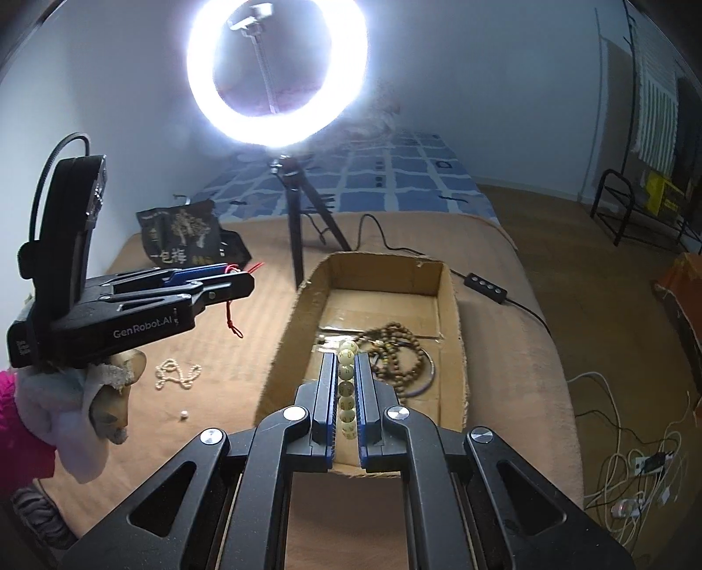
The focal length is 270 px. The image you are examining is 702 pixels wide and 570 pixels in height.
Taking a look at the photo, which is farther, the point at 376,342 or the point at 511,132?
the point at 511,132

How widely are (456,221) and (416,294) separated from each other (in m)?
0.254

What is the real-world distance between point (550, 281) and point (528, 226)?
0.416 metres

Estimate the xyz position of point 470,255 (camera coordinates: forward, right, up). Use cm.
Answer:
(43.8, 22.0, 6.3)

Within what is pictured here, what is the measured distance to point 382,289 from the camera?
0.381 meters

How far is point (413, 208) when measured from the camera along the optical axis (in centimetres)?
59.1

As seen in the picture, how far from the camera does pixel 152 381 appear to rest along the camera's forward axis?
0.300m

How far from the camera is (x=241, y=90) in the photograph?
0.875 feet

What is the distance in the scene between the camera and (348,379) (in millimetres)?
113

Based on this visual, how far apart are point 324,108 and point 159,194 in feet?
2.527

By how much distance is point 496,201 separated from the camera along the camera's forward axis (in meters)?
1.287

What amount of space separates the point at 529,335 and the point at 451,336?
0.143 meters

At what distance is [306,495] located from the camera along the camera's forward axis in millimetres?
202

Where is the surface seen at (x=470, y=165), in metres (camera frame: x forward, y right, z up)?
(1.393, 0.765, 0.772)

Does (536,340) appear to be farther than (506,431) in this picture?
Yes

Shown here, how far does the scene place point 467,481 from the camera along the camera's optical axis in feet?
0.191

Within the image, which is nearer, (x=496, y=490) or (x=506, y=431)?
(x=496, y=490)

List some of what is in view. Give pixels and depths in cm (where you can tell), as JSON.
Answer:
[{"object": "single loose bead", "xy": [184, 415], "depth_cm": 26.3}, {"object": "pink sleeve", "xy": [18, 439]}]
